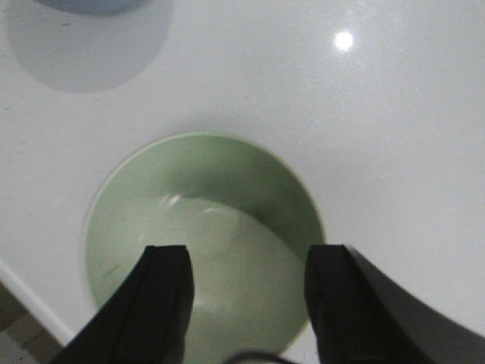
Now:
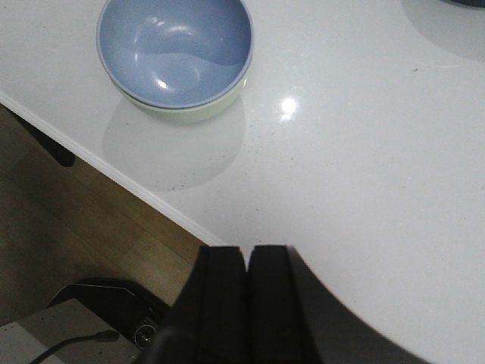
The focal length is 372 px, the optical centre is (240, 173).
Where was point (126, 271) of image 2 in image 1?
hidden
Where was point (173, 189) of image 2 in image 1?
out of view
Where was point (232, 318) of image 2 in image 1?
on the gripper
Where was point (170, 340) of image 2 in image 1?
on the gripper
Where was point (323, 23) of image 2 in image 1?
[437, 146]
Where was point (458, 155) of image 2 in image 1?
out of view
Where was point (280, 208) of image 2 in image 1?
out of view
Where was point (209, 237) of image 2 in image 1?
out of view
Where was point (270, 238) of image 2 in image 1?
out of view
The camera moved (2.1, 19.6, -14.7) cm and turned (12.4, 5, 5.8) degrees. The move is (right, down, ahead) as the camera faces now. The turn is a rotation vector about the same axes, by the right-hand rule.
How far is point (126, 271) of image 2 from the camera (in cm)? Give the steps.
Match in image 1: hidden, so can't triangulate
Depth by eye: about 118.2 cm
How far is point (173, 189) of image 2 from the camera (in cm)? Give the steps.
Match in image 1: out of view, so can't triangulate
Depth by eye: about 34.8 cm
